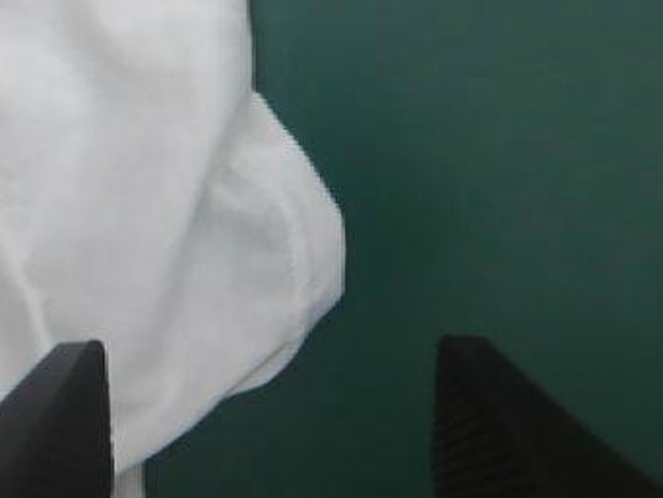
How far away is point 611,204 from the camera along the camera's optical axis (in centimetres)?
26.0

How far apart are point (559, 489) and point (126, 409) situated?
190 mm

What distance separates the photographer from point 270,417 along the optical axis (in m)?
0.267

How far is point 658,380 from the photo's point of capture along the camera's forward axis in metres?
0.267

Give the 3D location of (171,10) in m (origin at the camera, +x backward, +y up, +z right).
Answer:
(-0.247, 0.063, -0.042)

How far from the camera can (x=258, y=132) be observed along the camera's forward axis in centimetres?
25.4

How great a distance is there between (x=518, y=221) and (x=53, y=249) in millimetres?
125

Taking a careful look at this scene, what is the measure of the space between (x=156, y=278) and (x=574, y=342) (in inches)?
4.45

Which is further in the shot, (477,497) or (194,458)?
(194,458)

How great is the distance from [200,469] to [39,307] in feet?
0.207

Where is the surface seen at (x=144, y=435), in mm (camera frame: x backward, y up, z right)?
(-261, -50, -50)

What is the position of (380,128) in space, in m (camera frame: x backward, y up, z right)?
(-0.257, 0.032, 0.013)

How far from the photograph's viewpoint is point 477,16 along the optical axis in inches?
9.98

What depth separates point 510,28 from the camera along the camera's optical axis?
0.254 meters

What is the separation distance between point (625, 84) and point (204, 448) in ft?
0.489

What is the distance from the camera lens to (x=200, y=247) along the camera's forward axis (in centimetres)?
25.3

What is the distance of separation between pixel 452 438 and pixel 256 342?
0.476 feet

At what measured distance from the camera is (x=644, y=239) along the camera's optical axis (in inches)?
10.29

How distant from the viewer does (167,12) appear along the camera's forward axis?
0.247 m

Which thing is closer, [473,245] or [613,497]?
[613,497]

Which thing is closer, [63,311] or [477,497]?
[477,497]
